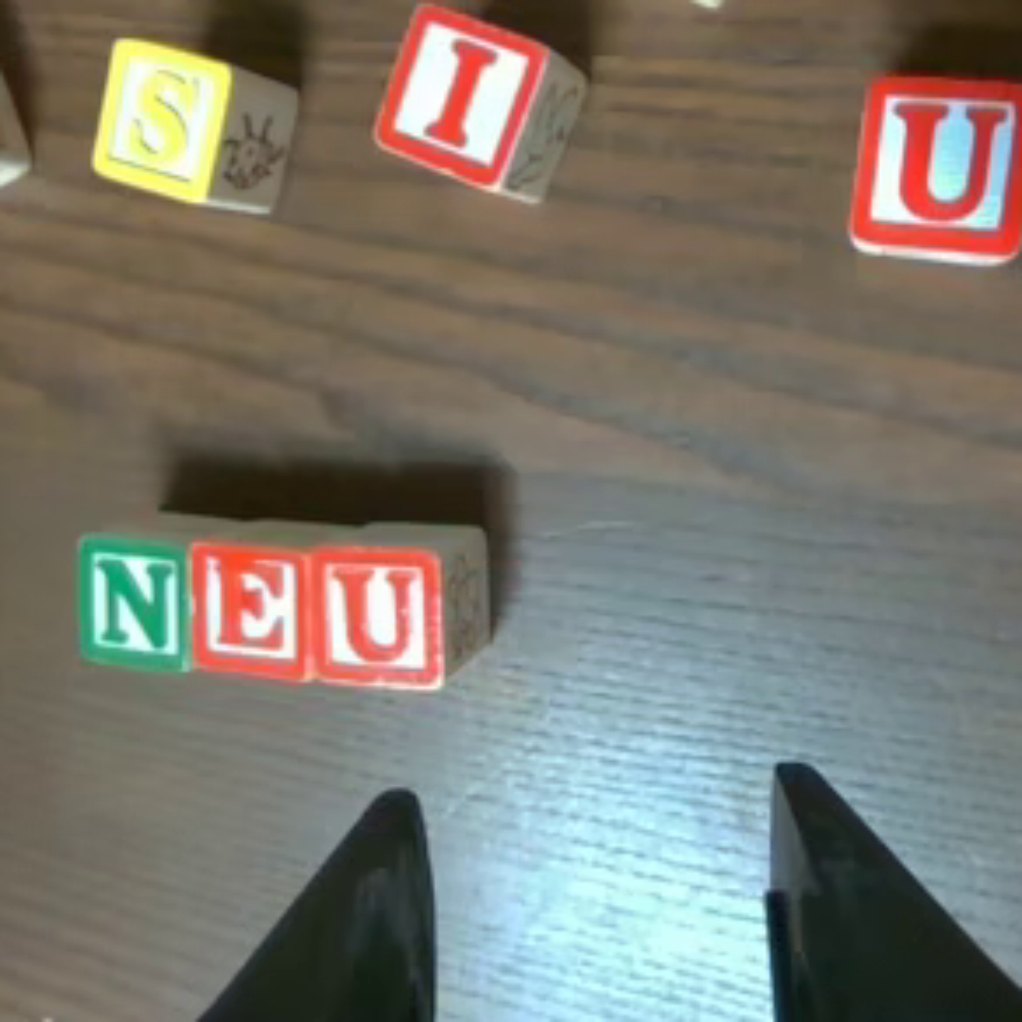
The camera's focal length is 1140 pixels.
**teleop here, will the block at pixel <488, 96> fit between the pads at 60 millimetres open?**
Yes

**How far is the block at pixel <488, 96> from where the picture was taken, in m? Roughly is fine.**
Approximately 0.22 metres.

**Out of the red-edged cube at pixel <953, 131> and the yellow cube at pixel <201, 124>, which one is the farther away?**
The yellow cube is the farther one.

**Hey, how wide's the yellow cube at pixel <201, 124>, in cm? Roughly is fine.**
Looks like 4 centimetres.

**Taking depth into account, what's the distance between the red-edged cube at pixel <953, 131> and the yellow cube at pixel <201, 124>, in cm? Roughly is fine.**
Around 15 centimetres, point to point.

